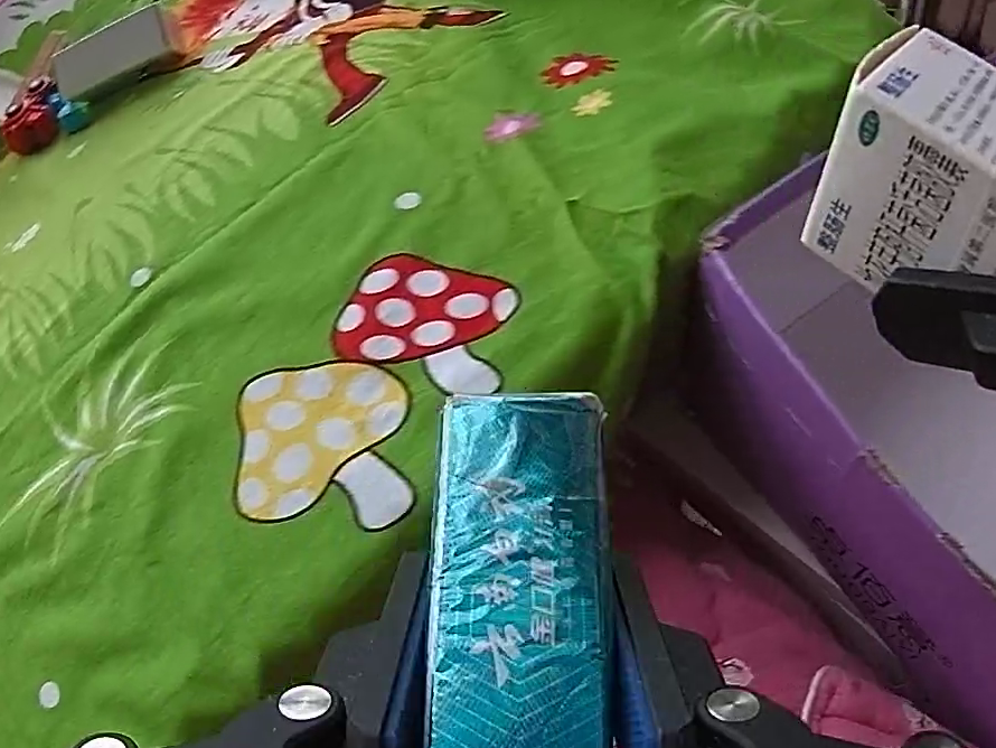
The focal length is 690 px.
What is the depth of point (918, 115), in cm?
9.7
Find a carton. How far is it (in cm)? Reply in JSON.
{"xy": [862, 514], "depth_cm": 19.5}
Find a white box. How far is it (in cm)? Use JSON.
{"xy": [990, 167], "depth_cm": 8.9}
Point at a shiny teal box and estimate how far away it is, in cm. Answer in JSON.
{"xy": [520, 604], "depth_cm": 9.3}
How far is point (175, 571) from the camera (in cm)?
19.9
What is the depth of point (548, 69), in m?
0.300
